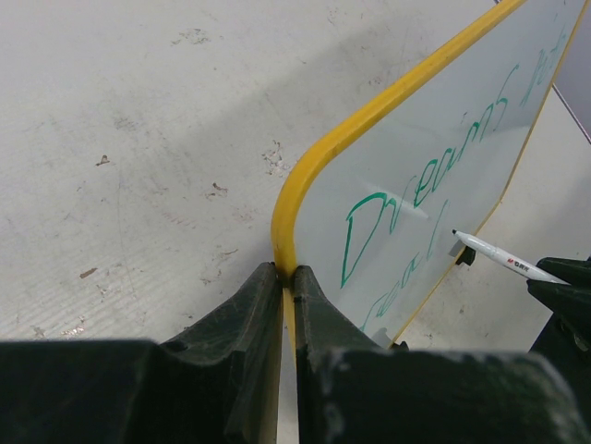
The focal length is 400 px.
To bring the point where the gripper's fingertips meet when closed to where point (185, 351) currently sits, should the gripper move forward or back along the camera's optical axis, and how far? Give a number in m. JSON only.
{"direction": "back", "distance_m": 0.079}

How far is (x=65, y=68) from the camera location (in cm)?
33.5

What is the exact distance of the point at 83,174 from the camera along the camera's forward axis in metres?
0.319

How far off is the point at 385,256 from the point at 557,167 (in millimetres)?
516

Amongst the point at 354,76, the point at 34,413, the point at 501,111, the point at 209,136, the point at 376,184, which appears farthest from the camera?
the point at 354,76

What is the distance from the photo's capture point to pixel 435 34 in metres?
0.556

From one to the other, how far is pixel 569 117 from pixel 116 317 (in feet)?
2.368

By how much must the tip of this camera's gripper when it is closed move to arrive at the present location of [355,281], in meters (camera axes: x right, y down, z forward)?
(0.034, 0.011, 0.053)

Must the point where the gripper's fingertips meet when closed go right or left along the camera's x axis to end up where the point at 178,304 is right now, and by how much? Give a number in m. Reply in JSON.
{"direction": "left", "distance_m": 0.091}

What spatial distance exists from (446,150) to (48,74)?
0.317 meters

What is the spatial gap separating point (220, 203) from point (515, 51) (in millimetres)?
248

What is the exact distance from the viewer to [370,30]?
502 millimetres

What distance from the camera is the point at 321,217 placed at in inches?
5.56

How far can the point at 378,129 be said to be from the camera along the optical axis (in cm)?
14.2

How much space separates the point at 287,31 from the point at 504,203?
1.137ft

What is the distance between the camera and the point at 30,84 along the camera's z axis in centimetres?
32.1

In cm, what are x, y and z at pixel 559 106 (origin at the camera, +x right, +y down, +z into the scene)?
(42.9, -18.7, 64.0)

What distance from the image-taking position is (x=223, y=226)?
354 mm

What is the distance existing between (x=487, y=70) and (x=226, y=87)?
0.259 metres

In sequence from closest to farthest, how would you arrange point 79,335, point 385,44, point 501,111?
point 501,111, point 79,335, point 385,44

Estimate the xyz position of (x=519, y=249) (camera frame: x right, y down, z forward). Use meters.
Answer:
(0.288, 0.035, 0.505)

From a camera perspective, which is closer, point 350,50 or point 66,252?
point 66,252

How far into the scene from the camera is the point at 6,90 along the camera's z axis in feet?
1.025

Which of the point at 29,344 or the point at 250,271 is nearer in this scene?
the point at 29,344

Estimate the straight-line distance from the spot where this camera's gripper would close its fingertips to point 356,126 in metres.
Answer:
0.058

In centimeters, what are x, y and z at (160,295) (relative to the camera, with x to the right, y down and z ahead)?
(-10.7, 5.8, 31.7)

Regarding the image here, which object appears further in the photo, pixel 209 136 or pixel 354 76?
pixel 354 76
